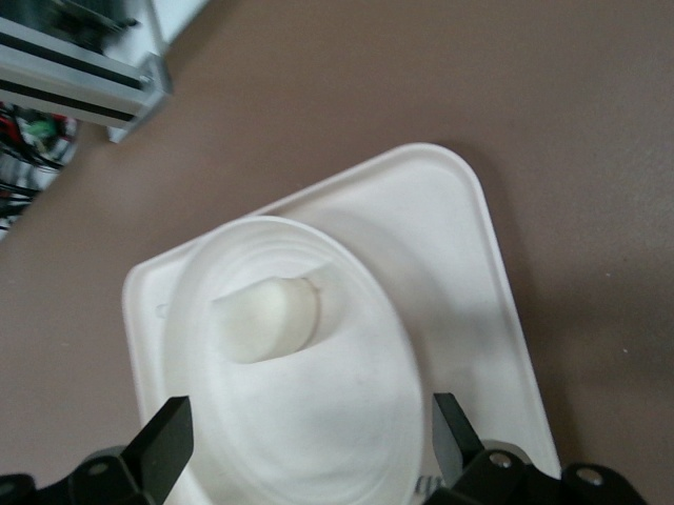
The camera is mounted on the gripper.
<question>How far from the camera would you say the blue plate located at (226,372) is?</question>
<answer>I can't see the blue plate here.</answer>
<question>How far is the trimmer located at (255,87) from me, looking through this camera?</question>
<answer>I don't see any trimmer in this image.</answer>
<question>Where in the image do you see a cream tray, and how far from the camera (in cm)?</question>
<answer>(474,242), 19.9 cm</answer>
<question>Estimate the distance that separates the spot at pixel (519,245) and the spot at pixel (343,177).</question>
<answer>9.8 cm</answer>
